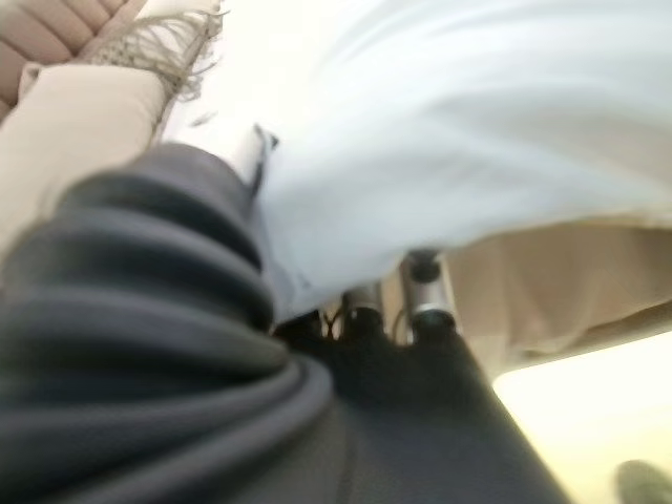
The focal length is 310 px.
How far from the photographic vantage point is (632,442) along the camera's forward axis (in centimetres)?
36.0

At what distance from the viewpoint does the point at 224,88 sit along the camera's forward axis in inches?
28.08

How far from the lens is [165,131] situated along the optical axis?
0.767 meters

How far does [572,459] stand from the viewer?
1.264 ft

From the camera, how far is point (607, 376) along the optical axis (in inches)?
15.32

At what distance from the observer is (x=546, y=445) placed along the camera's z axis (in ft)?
1.325

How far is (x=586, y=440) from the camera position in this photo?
1.260ft
